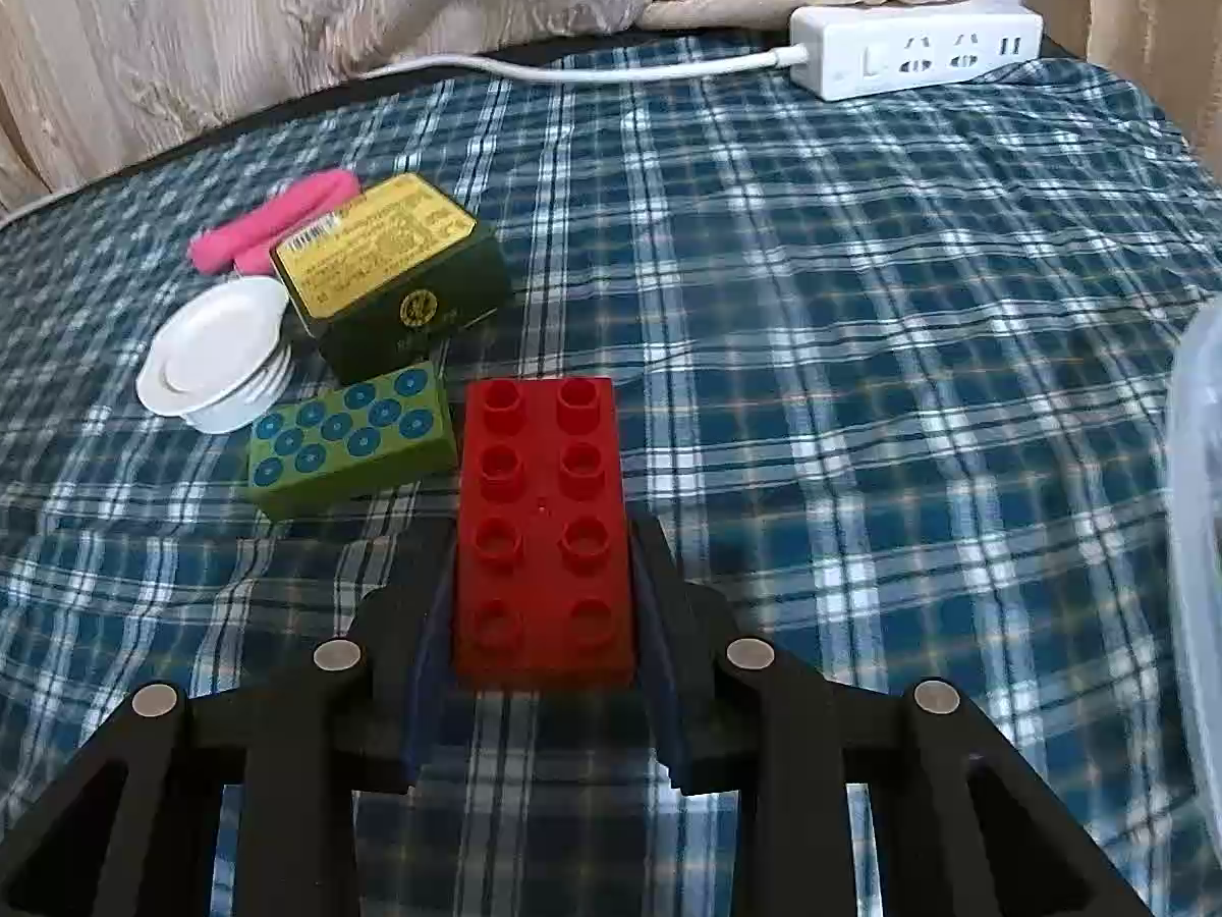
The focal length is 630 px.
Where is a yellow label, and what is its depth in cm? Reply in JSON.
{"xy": [401, 223], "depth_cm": 20.1}
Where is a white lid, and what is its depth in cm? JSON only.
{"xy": [220, 338], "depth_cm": 20.0}
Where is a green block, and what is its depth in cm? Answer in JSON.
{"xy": [373, 435], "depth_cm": 16.3}
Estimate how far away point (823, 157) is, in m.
0.240
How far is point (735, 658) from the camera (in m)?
0.075
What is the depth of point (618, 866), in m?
0.095
